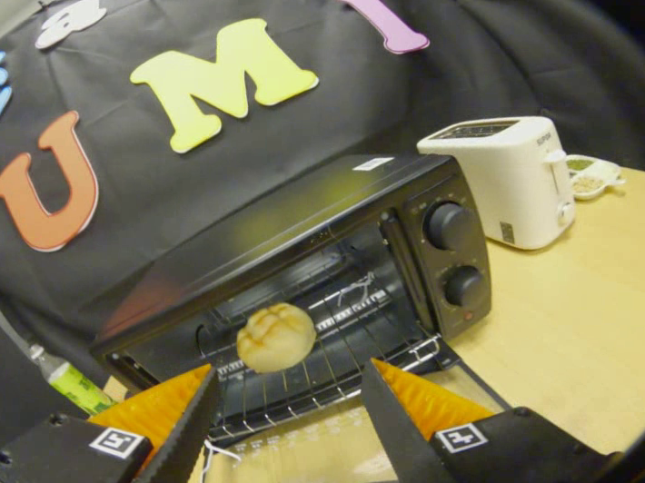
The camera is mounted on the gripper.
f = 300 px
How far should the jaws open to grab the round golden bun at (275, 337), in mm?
66 mm
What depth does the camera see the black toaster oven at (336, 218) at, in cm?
17.3 cm
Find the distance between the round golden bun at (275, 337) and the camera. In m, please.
0.221 m
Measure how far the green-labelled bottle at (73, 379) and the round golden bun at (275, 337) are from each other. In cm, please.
35.7 cm
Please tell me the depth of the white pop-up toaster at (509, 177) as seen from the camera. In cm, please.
23.6 cm
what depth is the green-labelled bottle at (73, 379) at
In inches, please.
12.7 in
